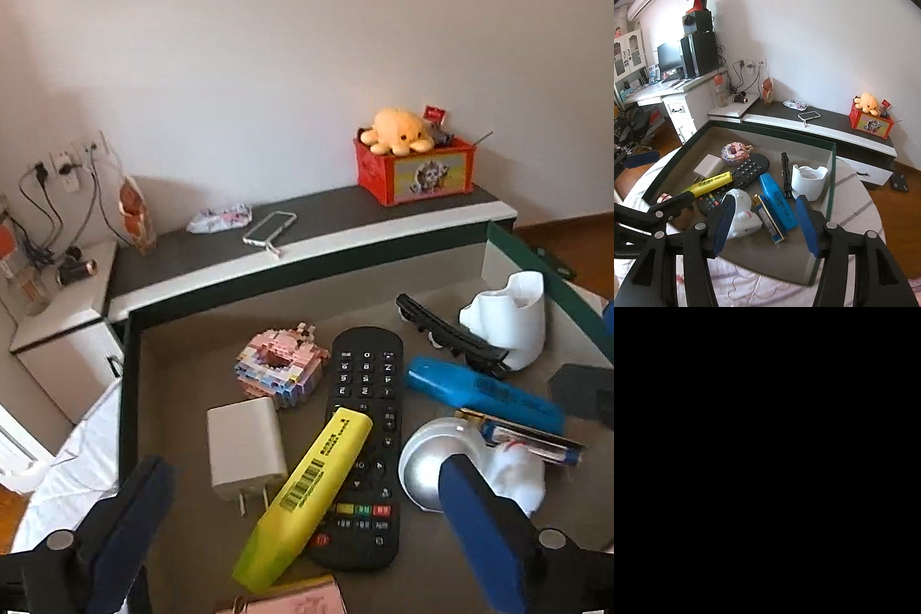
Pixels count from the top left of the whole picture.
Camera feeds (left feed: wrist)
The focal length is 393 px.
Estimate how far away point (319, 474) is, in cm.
17.8
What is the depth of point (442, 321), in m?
0.274
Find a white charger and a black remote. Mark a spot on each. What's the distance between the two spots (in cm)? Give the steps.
White charger: pixel (243, 450), depth ≈ 19.7 cm
Black remote: pixel (363, 444), depth ≈ 19.0 cm
Gap in the image plane ≈ 6.0 cm
Depth gap = 19.7 - 19.0 = 0.7 cm
Distance = √(gap in the image plane² + depth gap²) = √(6.0² + 0.7²) = 6.0 cm
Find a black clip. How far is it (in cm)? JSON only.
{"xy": [445, 332], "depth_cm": 24.3}
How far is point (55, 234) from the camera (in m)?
0.990
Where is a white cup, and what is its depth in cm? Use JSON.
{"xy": [509, 316], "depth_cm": 20.4}
